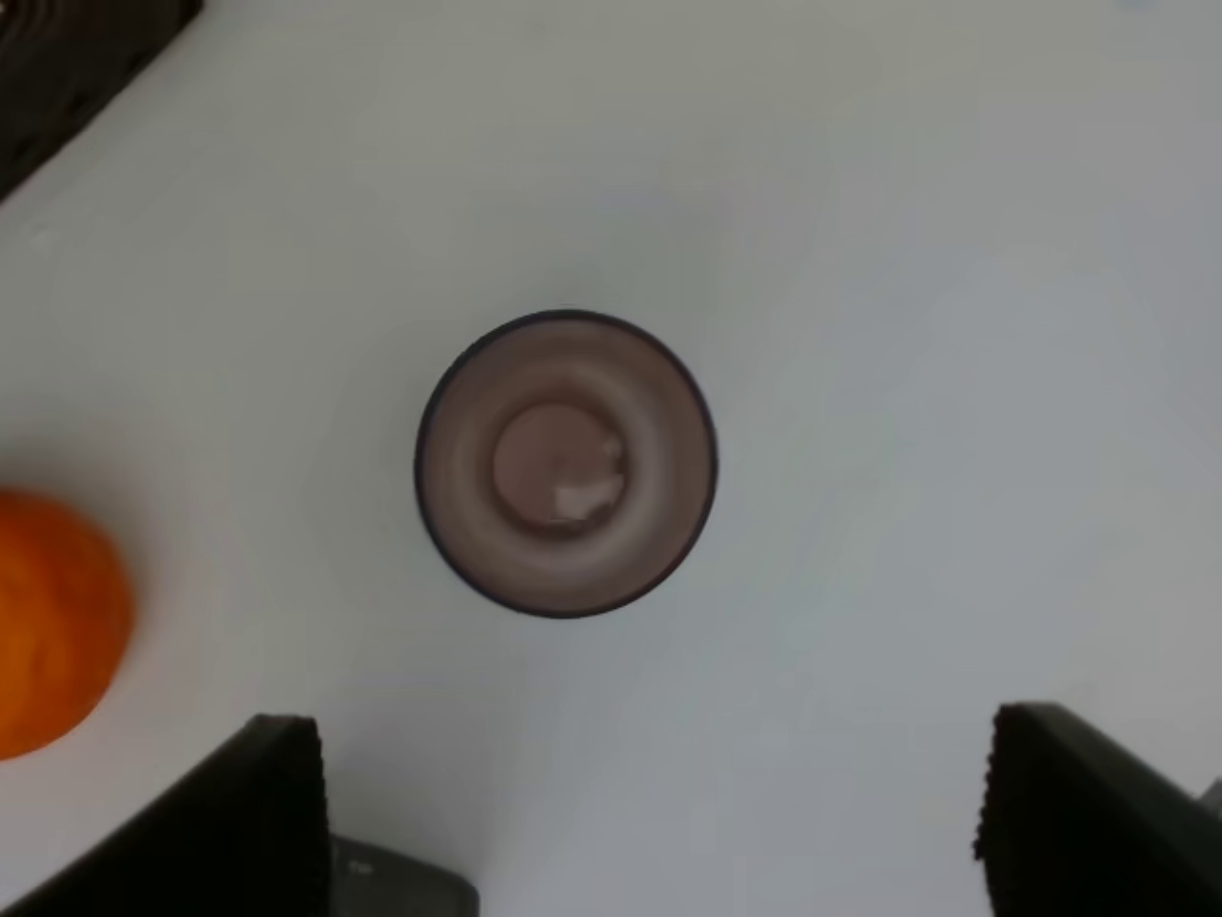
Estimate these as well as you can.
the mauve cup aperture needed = 6.9 centimetres
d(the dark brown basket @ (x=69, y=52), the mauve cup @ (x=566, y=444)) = 16.5 centimetres
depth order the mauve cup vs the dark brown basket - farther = the mauve cup
